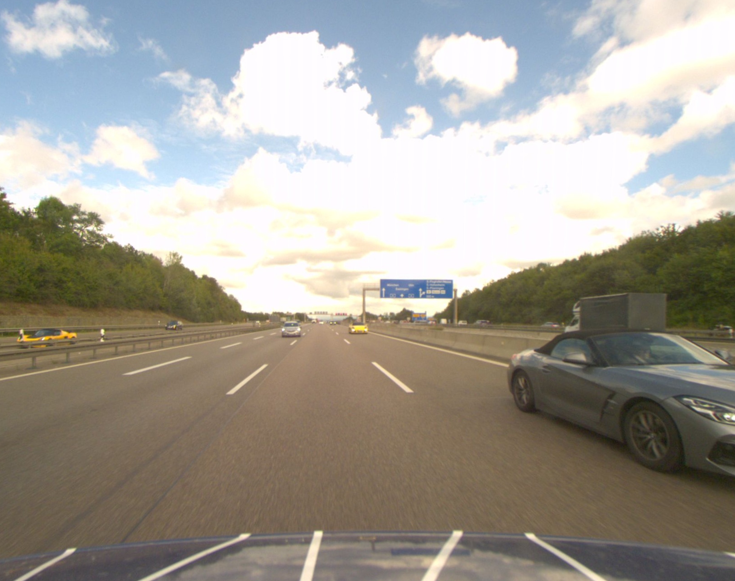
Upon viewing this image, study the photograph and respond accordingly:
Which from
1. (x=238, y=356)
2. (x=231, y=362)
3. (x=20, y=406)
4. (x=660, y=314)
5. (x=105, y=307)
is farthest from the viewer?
(x=105, y=307)

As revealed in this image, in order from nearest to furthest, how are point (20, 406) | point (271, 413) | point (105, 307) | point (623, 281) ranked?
point (271, 413) → point (20, 406) → point (105, 307) → point (623, 281)

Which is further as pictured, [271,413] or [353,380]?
[353,380]

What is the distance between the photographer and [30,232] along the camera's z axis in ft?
161

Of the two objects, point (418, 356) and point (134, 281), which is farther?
point (134, 281)

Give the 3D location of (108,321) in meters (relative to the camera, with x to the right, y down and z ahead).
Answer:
(-34.13, 4.09, 49.74)

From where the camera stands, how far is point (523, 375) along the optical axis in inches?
268

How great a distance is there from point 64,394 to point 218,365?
617 cm

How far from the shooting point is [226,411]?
7.18 meters

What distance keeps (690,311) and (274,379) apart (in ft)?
84.3

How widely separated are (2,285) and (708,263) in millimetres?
85899

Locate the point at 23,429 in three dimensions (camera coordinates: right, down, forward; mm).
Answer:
(-5560, 2216, 5813)

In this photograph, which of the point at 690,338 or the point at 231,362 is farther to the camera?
the point at 690,338

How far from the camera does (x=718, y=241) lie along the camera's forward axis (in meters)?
66.3

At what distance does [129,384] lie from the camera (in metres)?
10.2

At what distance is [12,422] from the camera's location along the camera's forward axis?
6.24 metres

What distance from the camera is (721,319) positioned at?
5659cm

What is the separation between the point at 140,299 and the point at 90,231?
43.1 ft

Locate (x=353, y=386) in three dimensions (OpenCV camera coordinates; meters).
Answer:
(-0.47, 2.46, 10.34)

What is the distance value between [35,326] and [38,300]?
16.7 feet

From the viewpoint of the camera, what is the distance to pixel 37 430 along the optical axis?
5707mm

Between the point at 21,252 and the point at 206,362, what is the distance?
119 feet

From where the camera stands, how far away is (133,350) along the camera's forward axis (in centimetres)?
2262
